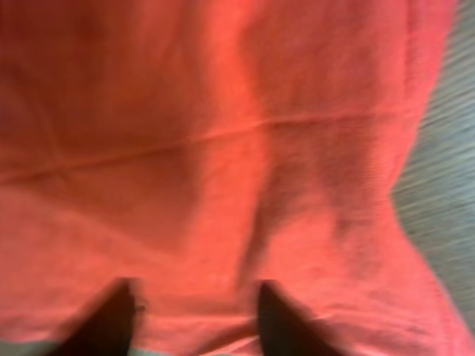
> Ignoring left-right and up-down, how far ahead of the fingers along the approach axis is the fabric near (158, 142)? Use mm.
62 mm
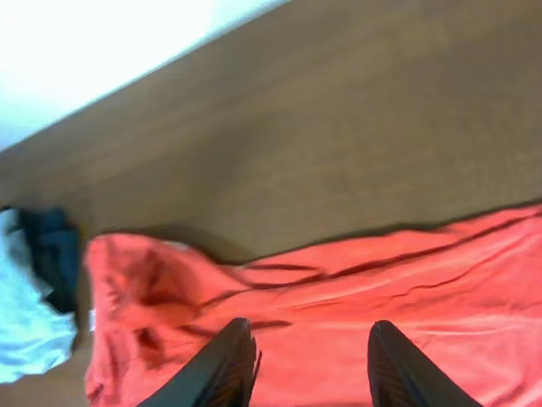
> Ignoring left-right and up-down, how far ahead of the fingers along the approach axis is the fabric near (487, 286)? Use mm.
200 mm
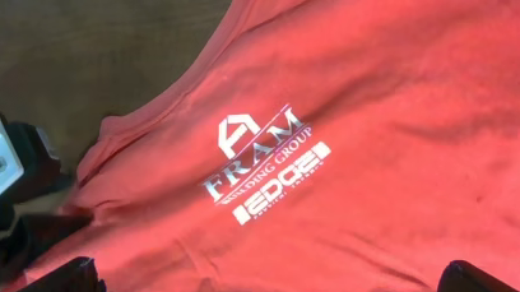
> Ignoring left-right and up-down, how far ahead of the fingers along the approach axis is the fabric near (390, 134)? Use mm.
235 mm
